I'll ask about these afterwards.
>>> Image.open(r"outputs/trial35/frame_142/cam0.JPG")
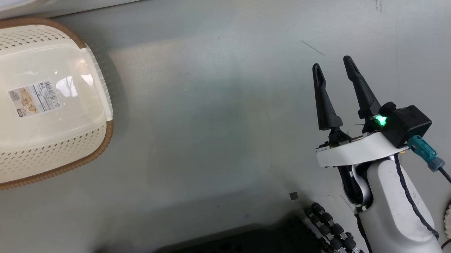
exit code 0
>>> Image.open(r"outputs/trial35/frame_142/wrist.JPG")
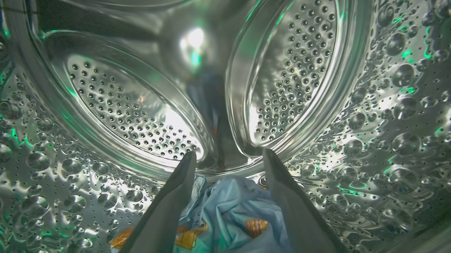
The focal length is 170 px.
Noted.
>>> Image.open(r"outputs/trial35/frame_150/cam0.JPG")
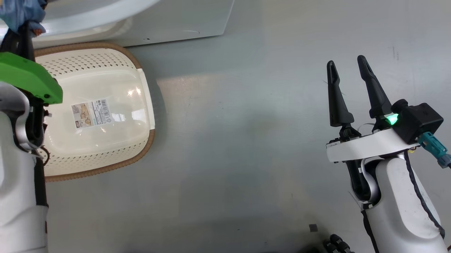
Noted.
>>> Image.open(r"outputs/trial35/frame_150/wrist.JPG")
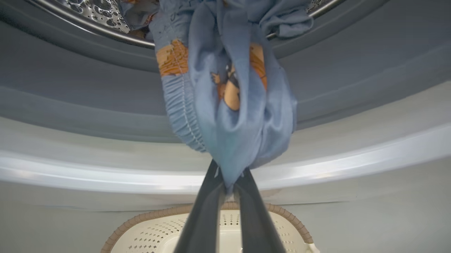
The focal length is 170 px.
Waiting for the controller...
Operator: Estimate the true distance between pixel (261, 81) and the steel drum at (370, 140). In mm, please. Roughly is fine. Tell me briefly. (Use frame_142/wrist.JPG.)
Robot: About 177 mm.
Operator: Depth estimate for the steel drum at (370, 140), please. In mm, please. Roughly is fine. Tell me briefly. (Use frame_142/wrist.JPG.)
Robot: Roughly 211 mm from the viewpoint.
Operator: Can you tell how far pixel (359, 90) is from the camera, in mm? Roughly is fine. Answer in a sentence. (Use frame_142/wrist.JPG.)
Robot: It's about 242 mm away.
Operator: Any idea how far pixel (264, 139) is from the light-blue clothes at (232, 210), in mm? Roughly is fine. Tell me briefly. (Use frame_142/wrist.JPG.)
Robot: About 220 mm, straight-line.
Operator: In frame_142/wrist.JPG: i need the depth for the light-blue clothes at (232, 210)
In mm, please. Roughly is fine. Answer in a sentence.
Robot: It's roughly 139 mm from the lens.
